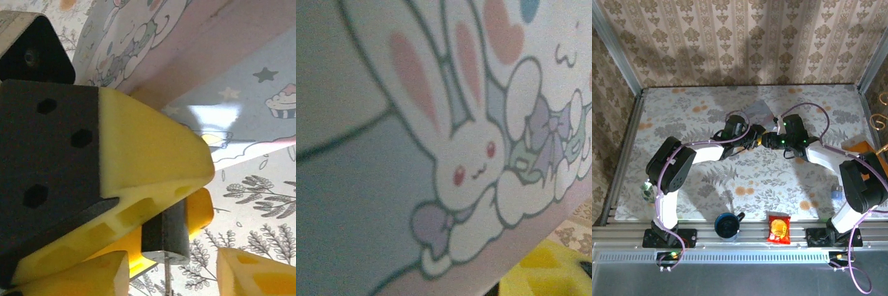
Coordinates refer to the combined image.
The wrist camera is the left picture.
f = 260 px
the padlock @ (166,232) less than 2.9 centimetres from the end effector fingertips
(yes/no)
Yes.
